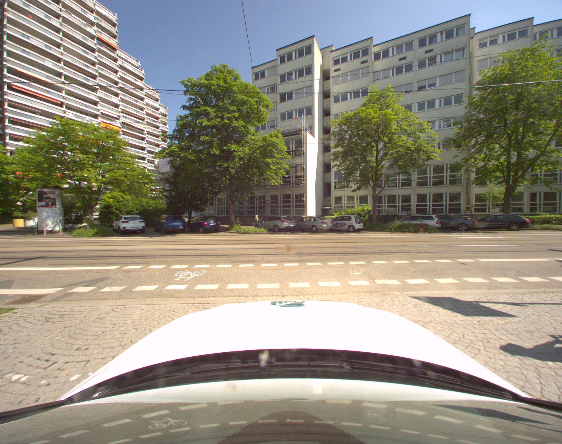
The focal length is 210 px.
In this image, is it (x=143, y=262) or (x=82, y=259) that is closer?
(x=143, y=262)

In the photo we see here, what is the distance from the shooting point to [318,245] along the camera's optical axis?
34.0ft

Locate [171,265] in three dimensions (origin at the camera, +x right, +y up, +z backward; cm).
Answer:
(-361, -140, -670)

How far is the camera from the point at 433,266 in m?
6.10

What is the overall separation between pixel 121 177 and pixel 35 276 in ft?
58.6

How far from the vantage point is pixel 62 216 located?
19.3 metres

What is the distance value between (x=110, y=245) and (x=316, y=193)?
23674 millimetres

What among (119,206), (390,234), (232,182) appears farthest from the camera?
(119,206)

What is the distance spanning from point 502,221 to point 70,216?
1712 inches

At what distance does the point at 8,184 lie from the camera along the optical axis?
2899 cm

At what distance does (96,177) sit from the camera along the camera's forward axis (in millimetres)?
18701

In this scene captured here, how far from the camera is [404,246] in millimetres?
9880

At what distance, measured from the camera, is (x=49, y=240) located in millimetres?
14021

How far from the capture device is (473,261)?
6.66 meters

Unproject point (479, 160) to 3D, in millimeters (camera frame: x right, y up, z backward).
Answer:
(22690, 6917, -24519)

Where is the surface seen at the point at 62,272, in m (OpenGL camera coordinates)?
(-6.53, -1.50, -6.18)

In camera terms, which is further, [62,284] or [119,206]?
[119,206]

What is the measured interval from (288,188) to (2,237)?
25813mm

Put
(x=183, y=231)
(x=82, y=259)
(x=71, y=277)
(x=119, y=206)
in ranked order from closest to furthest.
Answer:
1. (x=71, y=277)
2. (x=82, y=259)
3. (x=183, y=231)
4. (x=119, y=206)

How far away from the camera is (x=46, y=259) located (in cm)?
770

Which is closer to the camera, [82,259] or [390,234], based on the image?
[82,259]

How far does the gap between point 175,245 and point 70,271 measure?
4542 mm

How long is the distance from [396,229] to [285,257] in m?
13.9
